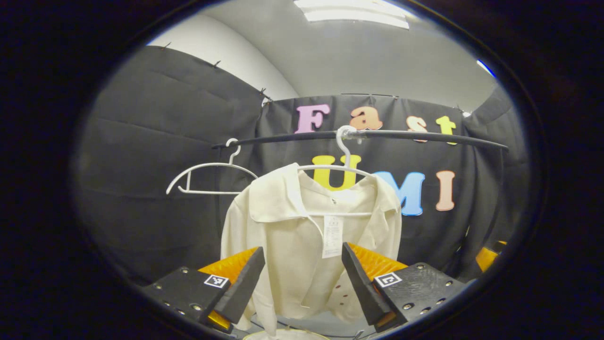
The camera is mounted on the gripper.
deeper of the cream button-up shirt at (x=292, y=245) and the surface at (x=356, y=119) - The surface at (x=356, y=119).
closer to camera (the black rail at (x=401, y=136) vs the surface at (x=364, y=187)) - The black rail at (x=401, y=136).
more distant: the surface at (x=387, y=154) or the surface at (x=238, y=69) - The surface at (x=238, y=69).
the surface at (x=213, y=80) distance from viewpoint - 0.83 metres.
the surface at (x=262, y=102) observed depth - 1.34 metres.
